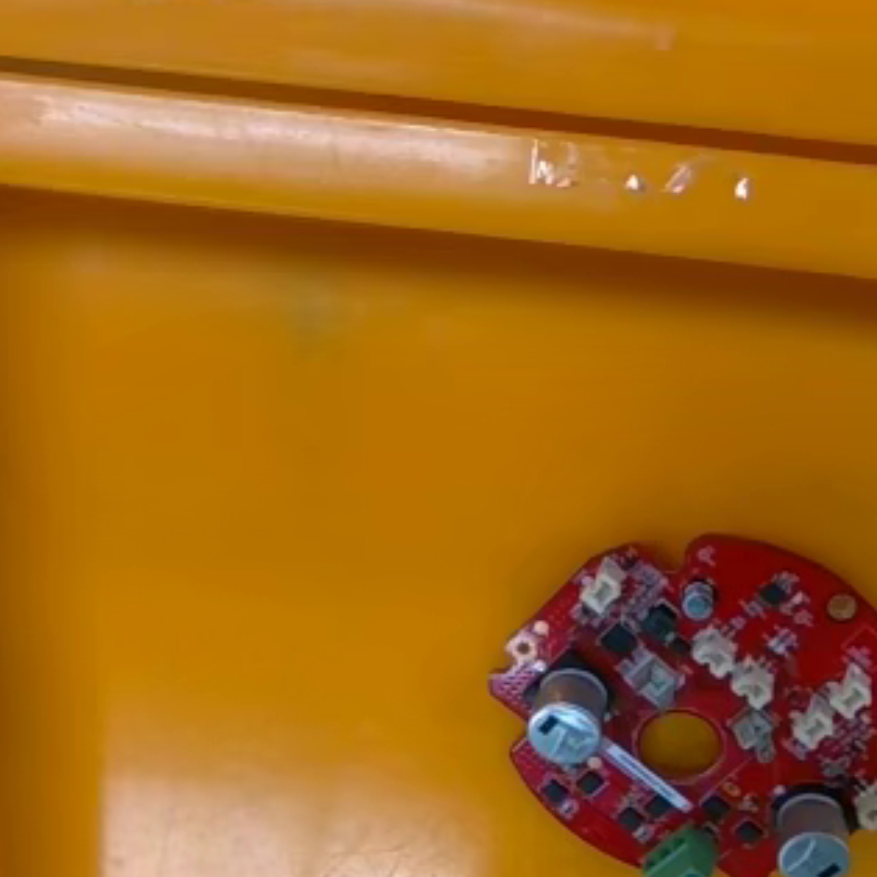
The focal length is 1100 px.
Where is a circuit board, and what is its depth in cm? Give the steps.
Position in the image: (702, 705)
Edges: (565, 584), (854, 833)
Size in the image = √((854 - 565)² + (833 - 584)²) = 381 px
Actual size ≈ 8.9 cm
Depth = focal length × actual size / size in the image = 1100 × 8.9 / 381 = 25.7 cm
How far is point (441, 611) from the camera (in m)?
0.249
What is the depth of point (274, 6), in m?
0.149
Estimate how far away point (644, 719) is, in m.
0.250
